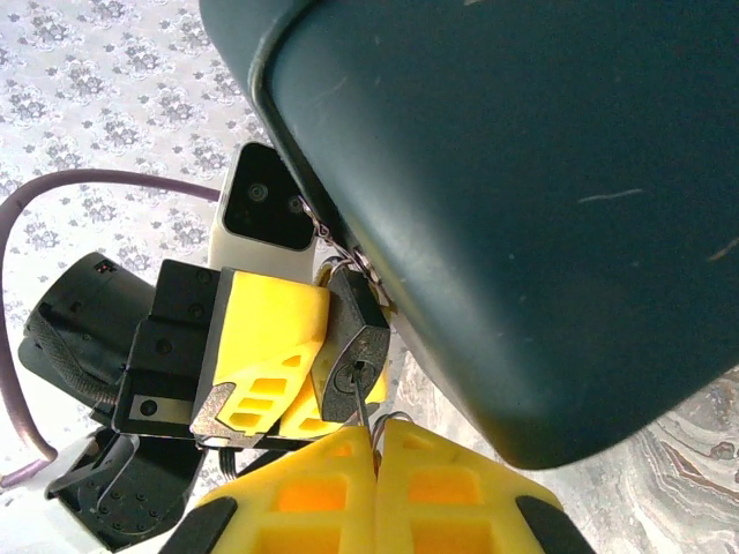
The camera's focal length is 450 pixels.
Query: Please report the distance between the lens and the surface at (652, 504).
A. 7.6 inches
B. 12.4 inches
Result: A
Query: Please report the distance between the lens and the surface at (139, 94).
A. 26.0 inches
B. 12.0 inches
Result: A
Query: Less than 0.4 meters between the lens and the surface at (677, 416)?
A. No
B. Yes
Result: B
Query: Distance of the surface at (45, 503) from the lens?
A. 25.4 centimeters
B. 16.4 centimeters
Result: A
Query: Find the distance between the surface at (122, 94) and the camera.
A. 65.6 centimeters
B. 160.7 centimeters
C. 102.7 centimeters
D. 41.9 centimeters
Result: A
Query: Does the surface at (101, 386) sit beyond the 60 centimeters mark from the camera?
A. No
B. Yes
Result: A
